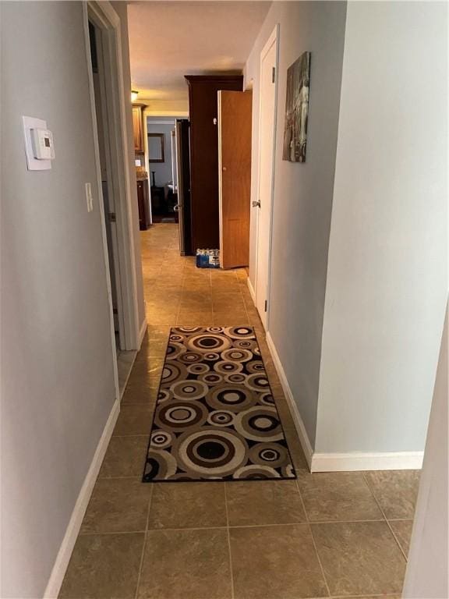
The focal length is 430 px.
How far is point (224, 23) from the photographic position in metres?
3.38

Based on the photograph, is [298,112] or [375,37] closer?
[375,37]

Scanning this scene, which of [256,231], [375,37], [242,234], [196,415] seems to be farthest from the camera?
[242,234]

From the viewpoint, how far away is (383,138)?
1.48 meters

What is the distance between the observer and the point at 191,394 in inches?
98.6

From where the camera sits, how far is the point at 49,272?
4.41ft

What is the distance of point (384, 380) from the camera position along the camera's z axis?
1.77 meters

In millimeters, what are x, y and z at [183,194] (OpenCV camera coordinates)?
(-560, -1435, 5836)

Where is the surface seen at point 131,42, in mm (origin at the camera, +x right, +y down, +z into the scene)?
(-865, -2386, 3961)

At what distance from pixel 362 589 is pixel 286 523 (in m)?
0.33

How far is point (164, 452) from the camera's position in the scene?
200 cm

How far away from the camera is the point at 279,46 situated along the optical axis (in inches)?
104

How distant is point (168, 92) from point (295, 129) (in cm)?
565

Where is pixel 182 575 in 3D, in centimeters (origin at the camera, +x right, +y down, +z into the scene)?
(-14, 91, 141)

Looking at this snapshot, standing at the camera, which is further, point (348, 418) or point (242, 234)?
point (242, 234)

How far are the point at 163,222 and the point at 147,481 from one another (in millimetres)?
7759

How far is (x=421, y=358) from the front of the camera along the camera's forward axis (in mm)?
1751

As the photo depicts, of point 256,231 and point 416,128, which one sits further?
point 256,231

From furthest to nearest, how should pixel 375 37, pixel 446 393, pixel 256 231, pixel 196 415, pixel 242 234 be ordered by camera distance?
pixel 242 234, pixel 256 231, pixel 196 415, pixel 375 37, pixel 446 393

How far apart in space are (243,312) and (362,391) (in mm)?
2077

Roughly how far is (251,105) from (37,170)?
152 inches

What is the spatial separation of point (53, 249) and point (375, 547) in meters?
1.51

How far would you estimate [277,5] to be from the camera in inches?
108
